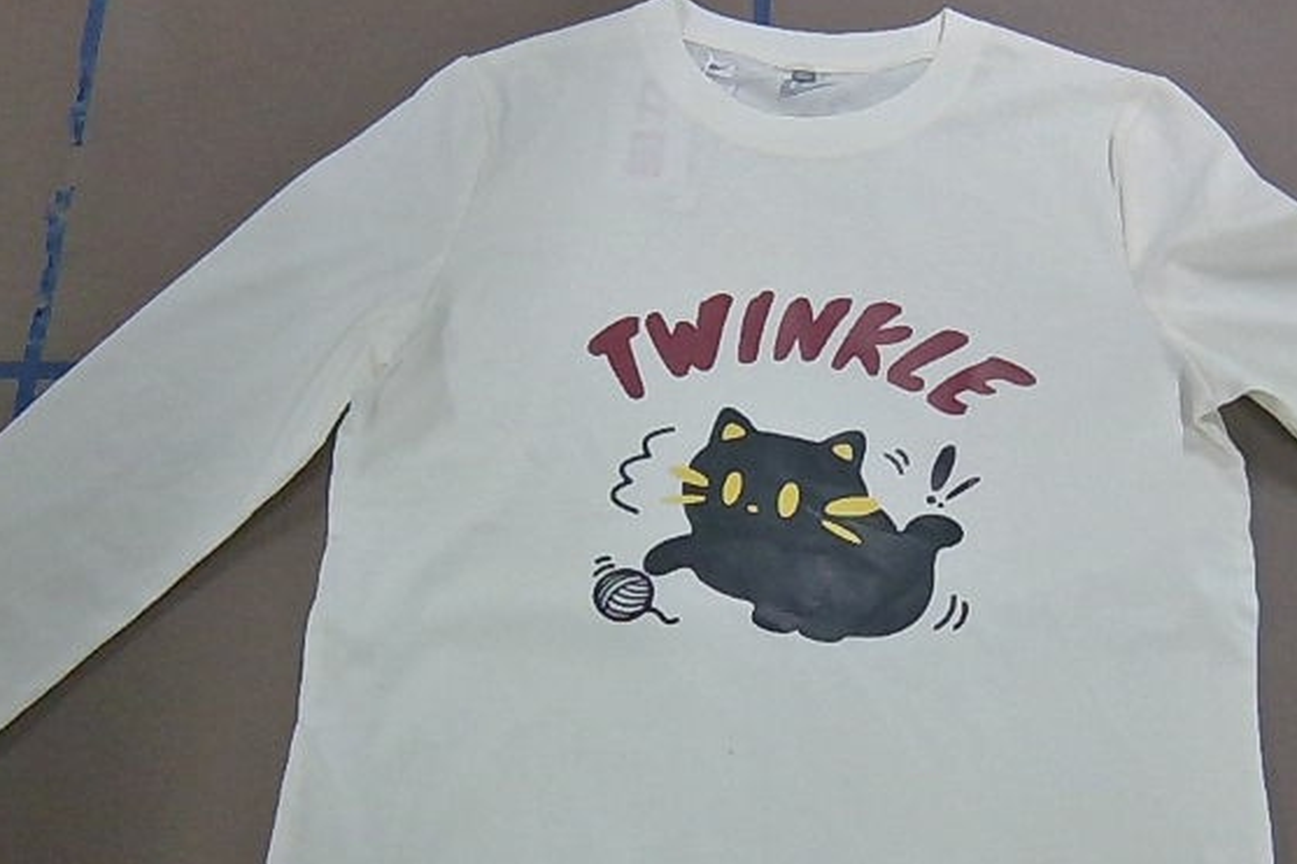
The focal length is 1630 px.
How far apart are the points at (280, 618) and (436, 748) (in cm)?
11.3
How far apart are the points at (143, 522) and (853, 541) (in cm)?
37.5
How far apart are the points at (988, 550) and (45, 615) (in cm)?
48.8
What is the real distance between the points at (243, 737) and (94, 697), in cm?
7.9
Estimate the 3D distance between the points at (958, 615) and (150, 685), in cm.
41.4
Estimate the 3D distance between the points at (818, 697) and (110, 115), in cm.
54.0
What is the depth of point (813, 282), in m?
0.916
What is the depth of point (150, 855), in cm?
79.8
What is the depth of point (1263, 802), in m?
0.811
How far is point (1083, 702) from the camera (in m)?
0.829
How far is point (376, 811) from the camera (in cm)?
80.4
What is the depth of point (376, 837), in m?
0.800
